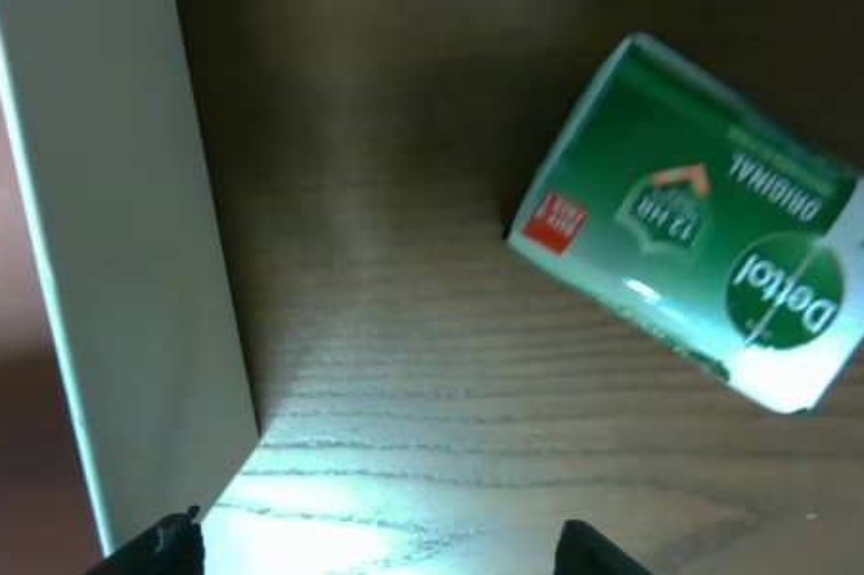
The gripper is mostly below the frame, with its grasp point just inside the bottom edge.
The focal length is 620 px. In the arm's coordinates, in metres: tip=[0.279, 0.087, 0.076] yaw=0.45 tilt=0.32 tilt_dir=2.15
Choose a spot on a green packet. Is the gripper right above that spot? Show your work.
Green packet: pixel (715, 229)
Going straight down, the gripper lands at: (386, 427)
Offset right in the picture ≈ 0.076 m
Offset up in the picture ≈ 0.056 m
Picture right, in the arm's axes = (cos(yaw), sin(yaw)) = (cos(0.45), sin(0.45)) = (0.900, 0.435)
Picture up, in the arm's axes = (-sin(yaw), cos(yaw)) = (-0.435, 0.900)
Move = offset right × picture right + offset up × picture up = 0.076 × (0.900, 0.435) + 0.056 × (-0.435, 0.900) = (0.044, 0.083) m
Target = tip + move = (0.279, 0.087) + (0.044, 0.083) = (0.323, 0.170) m
Length of the move = √(0.044² + 0.083²) = 0.094 m
Lined up (within 0.02 m)? 0.094 ≥ 0.02, so no
